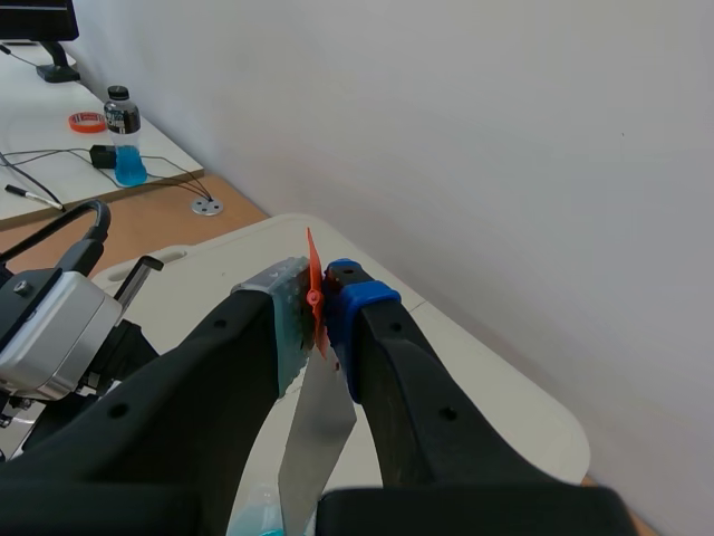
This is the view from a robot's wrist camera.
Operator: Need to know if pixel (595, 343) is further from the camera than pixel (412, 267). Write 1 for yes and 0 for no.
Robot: 0
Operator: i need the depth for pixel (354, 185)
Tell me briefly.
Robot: The camera is separated from pixel (354, 185) by 32.9 in.
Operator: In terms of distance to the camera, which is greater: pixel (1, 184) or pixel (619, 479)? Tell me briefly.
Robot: Between pixel (619, 479) and pixel (1, 184), the one that lies farther from the camera is pixel (1, 184).
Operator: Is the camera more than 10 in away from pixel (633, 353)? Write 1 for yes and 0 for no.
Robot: 1
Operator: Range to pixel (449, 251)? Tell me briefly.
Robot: In camera coordinates, pixel (449, 251) has a depth of 29.3 in.
